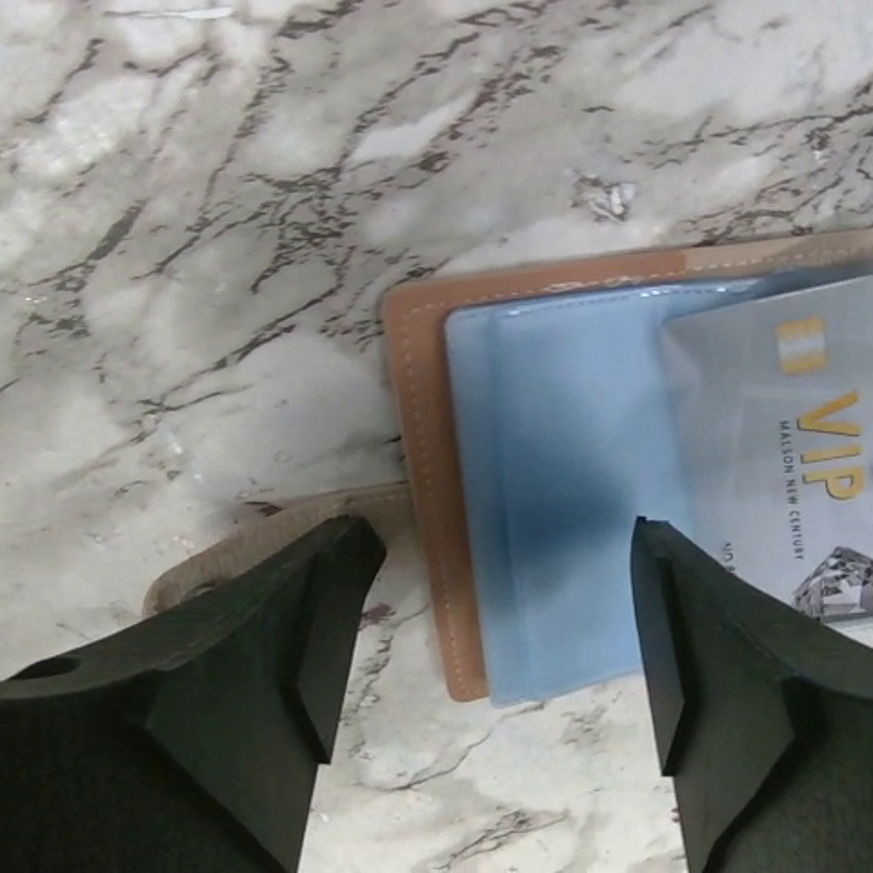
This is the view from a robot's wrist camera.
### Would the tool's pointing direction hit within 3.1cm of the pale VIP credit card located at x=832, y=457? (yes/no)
No

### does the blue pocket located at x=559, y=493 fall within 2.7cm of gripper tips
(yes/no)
Yes

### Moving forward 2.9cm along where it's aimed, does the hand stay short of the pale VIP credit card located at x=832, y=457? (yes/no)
No

